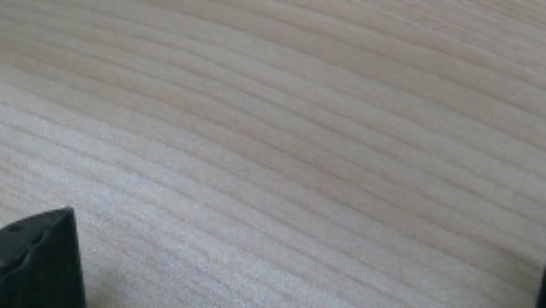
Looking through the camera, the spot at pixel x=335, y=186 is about one hundred seven millimetres away.
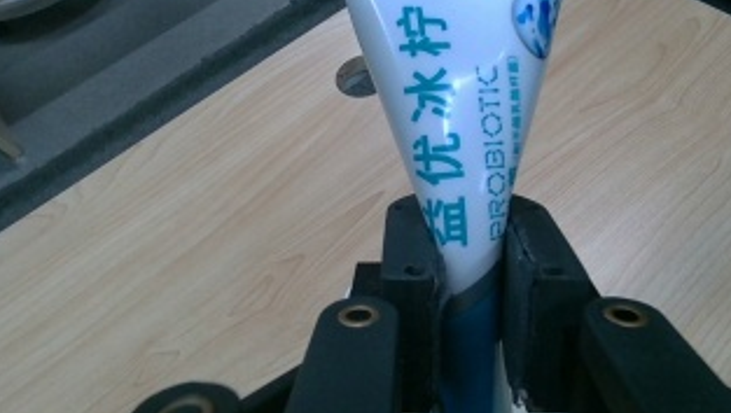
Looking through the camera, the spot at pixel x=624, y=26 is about three hundred ninety-eight millimetres away.
